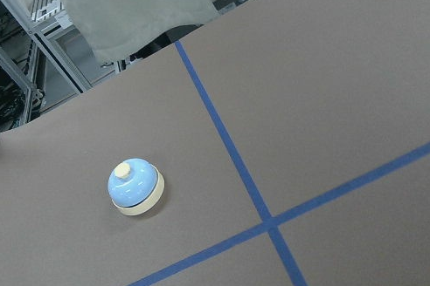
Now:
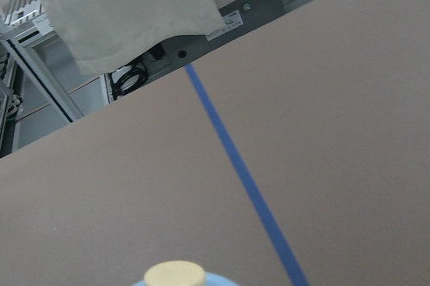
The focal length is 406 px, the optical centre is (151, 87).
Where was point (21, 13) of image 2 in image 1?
[44, 11]
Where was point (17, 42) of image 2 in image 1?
[43, 35]
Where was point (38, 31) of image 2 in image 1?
[59, 26]
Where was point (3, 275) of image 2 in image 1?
[50, 182]
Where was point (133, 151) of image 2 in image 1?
[135, 100]
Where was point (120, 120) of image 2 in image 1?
[126, 82]
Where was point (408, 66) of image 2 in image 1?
[315, 30]
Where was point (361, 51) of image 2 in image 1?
[289, 23]
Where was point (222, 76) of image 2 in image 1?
[198, 46]
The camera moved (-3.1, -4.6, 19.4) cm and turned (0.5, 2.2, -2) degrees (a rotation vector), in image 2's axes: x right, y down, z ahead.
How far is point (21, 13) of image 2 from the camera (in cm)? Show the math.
Match in image 1: (44, 11)
Lens distortion: small
Without the rotation = (44, 11) rotated by (-0.5, -2.2, 2) degrees = (30, 10)
Parallax in x = 30 - 21 = 9 px, too small to triangulate
Depth by eye ~ 114.5 cm
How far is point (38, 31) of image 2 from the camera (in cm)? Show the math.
Match in image 1: (59, 26)
Lens distortion: small
Without the rotation = (59, 26) rotated by (-0.5, -2.2, 2) degrees = (45, 26)
Parallax in x = 45 - 38 = 7 px, too small to triangulate
Depth by eye ~ 109.3 cm
